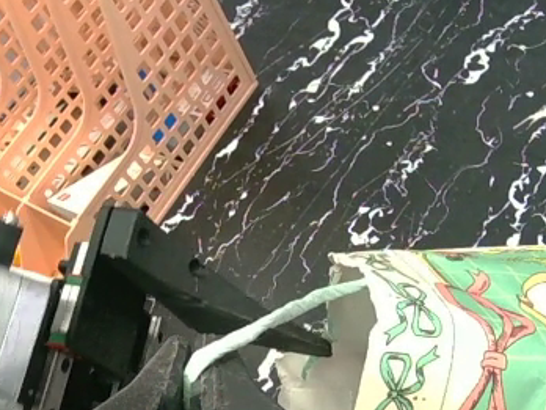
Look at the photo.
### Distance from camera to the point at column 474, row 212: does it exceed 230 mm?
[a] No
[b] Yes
[b] Yes

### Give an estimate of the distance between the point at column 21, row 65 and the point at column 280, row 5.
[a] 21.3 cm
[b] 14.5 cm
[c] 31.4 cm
[c] 31.4 cm

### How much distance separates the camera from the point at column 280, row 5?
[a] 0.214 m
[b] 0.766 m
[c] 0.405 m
[b] 0.766 m

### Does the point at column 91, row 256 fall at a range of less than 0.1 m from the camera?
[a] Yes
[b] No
[b] No

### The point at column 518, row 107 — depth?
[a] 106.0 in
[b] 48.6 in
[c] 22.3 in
[c] 22.3 in

